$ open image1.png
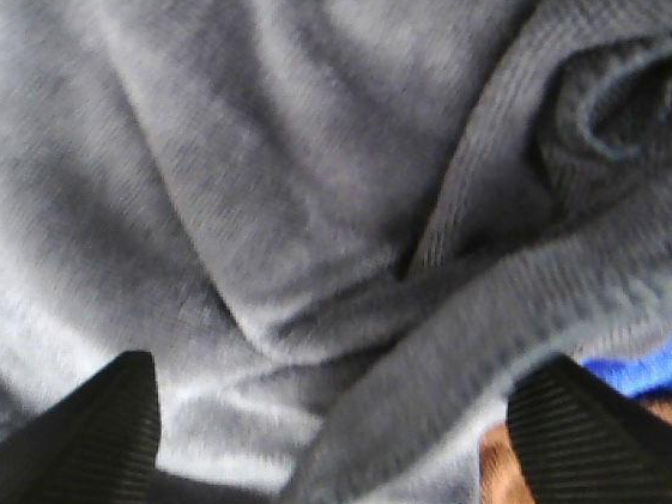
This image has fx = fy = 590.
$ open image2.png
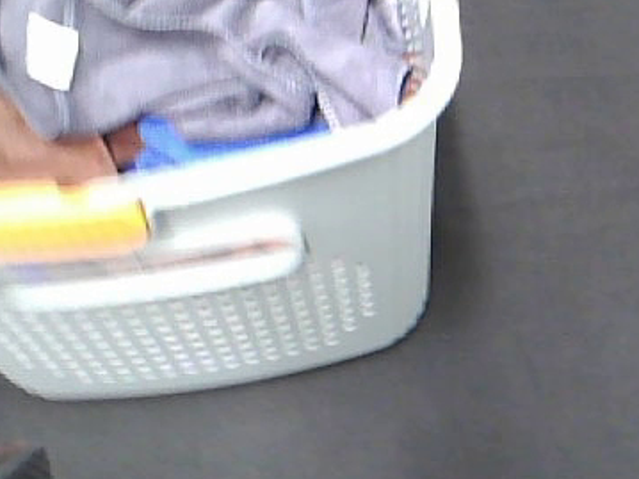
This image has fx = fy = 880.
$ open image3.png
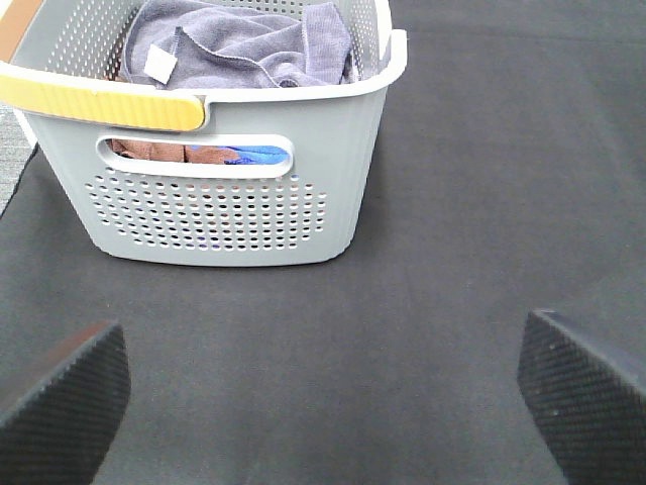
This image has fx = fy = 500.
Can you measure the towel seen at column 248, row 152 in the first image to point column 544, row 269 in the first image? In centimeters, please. 6.3 cm
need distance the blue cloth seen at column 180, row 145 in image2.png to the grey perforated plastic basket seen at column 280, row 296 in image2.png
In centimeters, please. 14.3 cm
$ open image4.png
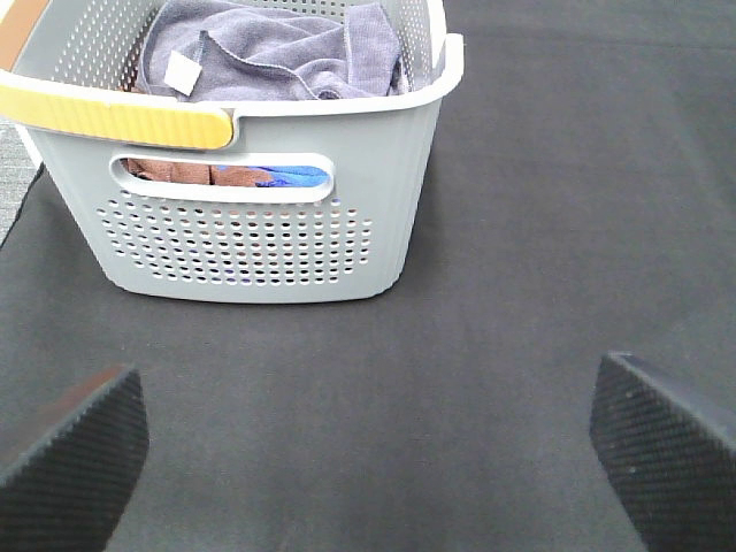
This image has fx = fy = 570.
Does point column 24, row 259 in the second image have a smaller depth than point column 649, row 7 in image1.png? no
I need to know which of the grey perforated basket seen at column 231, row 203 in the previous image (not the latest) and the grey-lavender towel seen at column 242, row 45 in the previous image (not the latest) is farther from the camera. the grey-lavender towel
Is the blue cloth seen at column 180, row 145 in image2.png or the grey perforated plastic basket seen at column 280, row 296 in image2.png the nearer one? the grey perforated plastic basket
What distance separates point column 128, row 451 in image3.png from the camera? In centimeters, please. 32.9 cm
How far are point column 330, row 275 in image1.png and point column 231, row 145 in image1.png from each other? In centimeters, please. 3.7 cm
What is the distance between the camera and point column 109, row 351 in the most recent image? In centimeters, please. 39.3 cm
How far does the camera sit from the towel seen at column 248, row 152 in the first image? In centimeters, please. 12.3 cm
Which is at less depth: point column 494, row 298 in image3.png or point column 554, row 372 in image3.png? point column 554, row 372 in image3.png
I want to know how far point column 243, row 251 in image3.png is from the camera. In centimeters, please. 39.8 cm
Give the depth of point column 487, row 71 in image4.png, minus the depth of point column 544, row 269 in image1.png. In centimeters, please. 52.7 cm
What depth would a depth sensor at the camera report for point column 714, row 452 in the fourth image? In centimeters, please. 8.4 cm
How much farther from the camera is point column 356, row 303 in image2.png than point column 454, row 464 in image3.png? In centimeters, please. 7.3 cm
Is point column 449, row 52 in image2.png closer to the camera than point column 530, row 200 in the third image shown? yes
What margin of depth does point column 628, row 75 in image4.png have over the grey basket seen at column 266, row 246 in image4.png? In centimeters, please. 28.1 cm
